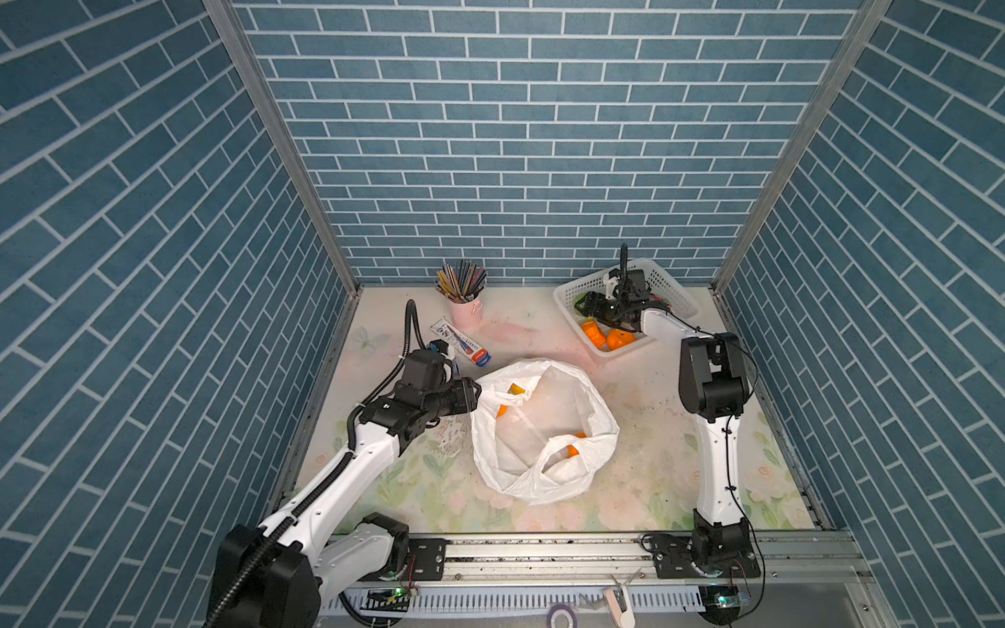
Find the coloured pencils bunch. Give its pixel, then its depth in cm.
(463, 281), 107.2 cm
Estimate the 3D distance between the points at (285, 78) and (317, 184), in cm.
24.5
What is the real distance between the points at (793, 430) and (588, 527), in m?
0.58
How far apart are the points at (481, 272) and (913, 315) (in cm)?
87.9
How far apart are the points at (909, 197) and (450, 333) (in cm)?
100.0
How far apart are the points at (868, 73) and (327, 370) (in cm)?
141.3
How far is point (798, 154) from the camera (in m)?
0.92
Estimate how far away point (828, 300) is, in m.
0.83
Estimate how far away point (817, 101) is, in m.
0.83
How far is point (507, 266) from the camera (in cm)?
121.1
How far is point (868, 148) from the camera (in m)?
0.74
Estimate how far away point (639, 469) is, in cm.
87.4
